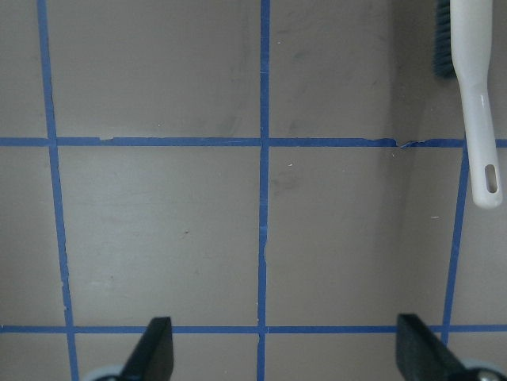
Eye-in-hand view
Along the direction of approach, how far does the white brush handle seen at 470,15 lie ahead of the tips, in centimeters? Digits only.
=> 20.9
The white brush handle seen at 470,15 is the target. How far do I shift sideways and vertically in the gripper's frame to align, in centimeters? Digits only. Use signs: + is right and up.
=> 19.5, 20.8
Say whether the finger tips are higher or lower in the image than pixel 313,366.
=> higher
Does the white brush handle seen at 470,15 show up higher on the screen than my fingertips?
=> yes
